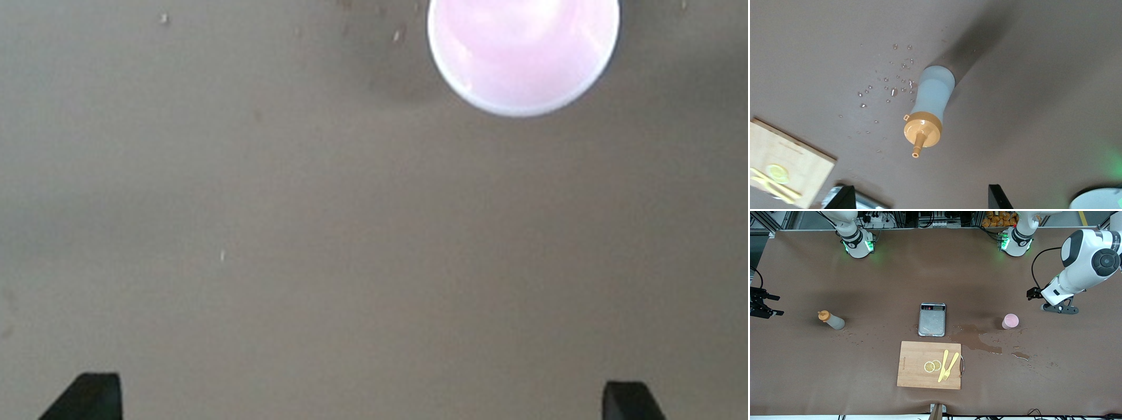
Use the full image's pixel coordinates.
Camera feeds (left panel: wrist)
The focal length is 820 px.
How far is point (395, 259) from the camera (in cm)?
45.5
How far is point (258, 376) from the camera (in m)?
0.478
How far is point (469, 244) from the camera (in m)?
0.451
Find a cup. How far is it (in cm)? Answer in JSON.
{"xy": [525, 15], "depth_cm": 37.6}
